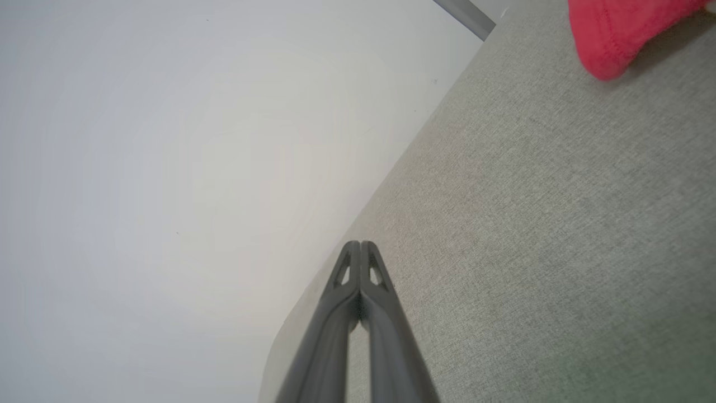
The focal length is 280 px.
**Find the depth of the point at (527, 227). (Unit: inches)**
6.5 in

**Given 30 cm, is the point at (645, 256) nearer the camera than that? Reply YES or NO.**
YES

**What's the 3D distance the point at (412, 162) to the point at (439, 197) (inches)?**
4.0 in

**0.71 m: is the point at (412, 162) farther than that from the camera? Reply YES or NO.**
NO

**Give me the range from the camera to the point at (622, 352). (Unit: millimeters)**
109 mm

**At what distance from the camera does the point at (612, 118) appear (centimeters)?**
14.5 cm

